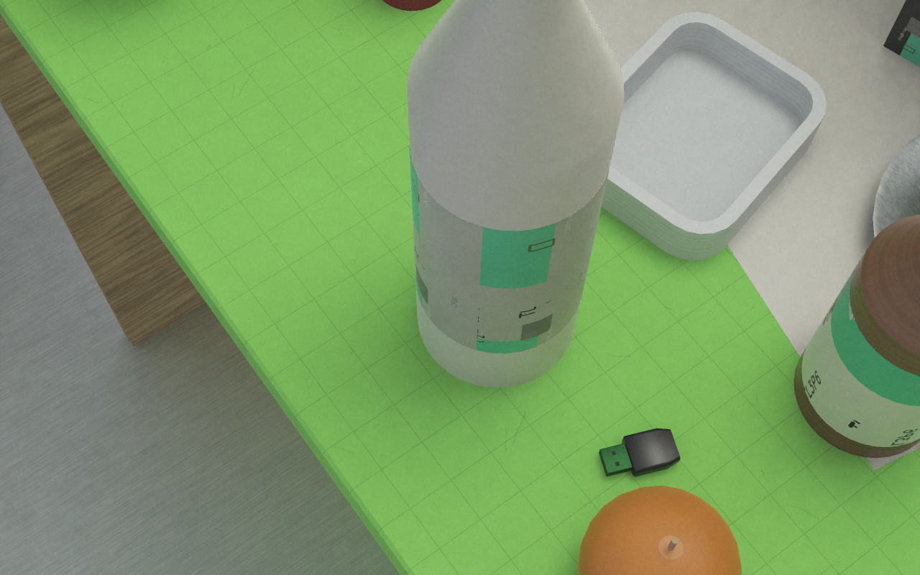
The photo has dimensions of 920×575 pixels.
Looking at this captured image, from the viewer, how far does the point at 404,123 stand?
66.3cm

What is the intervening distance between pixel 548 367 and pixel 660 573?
0.423 feet

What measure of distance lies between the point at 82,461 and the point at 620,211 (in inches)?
34.15

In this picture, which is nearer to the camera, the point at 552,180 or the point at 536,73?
the point at 536,73

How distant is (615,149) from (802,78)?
0.100m

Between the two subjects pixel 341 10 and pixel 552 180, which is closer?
pixel 552 180

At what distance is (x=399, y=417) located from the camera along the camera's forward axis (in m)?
0.590

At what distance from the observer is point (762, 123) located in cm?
66.1

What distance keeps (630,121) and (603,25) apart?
65 millimetres

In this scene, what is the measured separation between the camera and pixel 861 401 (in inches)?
21.24

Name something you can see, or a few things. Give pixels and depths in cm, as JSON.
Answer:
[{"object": "plug", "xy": [641, 453], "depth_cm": 57.5}]

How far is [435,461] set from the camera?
581 millimetres

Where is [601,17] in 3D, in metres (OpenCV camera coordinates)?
(0.077, -0.146, 0.694)

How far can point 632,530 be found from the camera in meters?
0.507

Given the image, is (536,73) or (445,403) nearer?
(536,73)

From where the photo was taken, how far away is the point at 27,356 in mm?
1379

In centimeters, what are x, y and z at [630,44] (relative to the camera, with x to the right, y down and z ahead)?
(9.1, -13.0, 68.6)

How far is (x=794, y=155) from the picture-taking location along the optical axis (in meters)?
0.631
